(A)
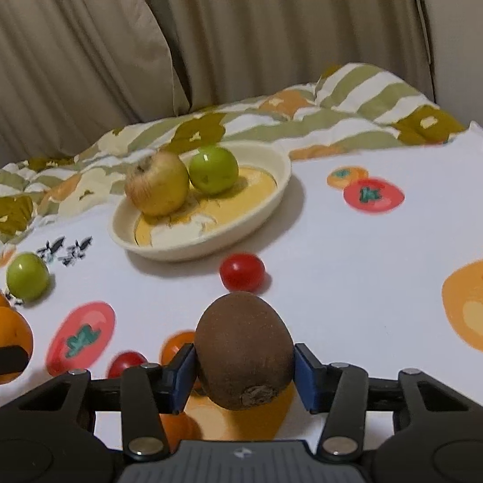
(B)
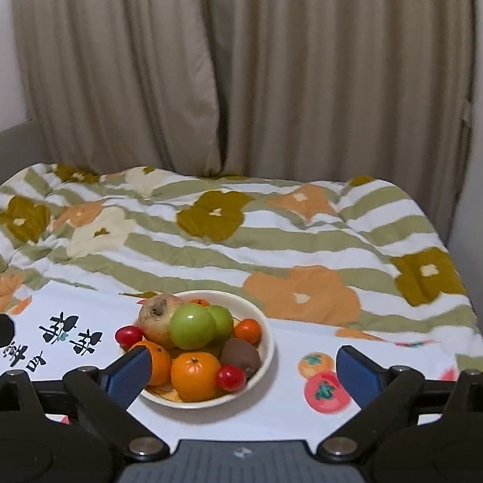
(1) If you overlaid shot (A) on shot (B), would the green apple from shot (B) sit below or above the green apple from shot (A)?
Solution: Below.
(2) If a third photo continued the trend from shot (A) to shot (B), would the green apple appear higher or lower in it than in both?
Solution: Lower.
